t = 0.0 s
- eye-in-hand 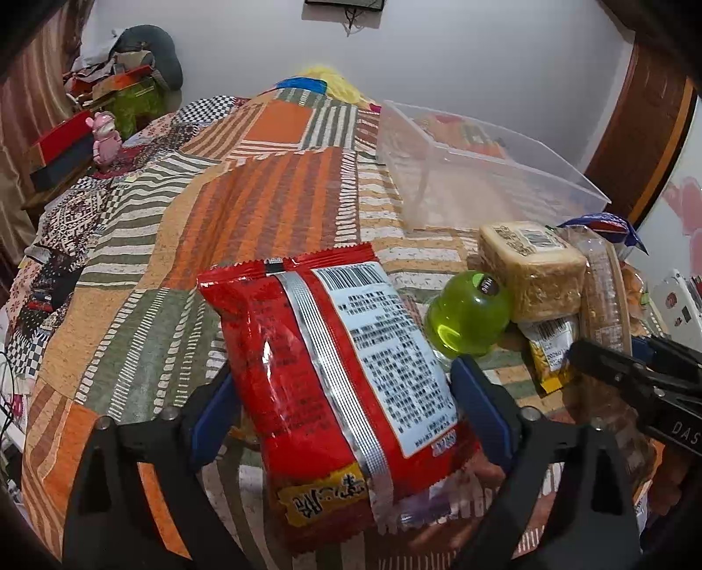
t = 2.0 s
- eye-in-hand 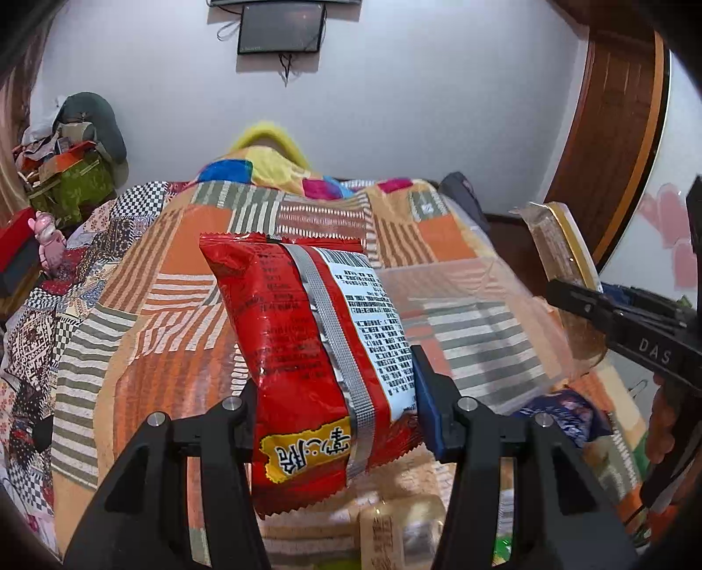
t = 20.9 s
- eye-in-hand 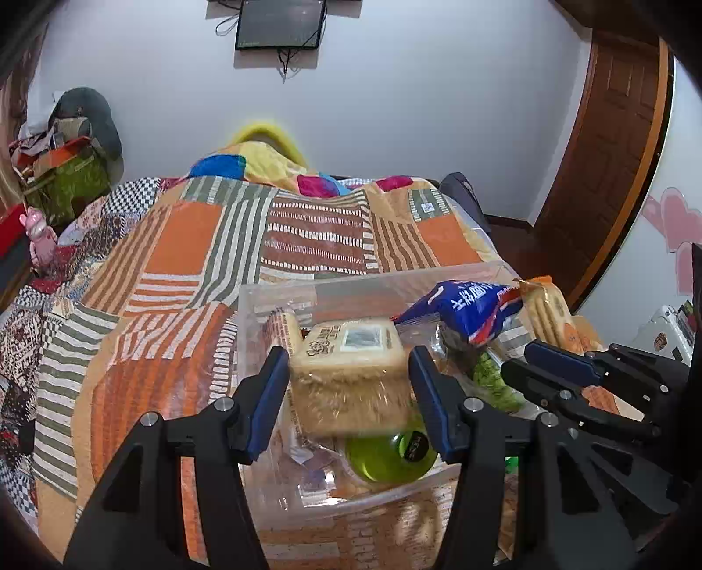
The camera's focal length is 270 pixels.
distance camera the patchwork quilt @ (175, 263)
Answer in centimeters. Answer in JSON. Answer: {"result_cm": 38.6}
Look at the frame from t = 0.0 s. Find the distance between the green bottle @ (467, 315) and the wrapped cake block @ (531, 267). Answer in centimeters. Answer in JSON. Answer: {"result_cm": 4.4}
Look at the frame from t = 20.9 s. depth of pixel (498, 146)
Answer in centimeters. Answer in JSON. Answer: {"result_cm": 144.6}
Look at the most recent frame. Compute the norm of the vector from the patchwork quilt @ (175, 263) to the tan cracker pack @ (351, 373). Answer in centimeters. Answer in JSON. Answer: {"result_cm": 40.9}
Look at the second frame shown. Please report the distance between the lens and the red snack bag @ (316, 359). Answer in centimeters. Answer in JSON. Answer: {"result_cm": 8.5}
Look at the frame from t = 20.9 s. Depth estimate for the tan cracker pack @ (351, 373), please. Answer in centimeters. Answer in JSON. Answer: {"result_cm": 11.4}
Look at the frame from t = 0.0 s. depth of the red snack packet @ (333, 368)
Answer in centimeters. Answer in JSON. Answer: {"result_cm": 8.8}
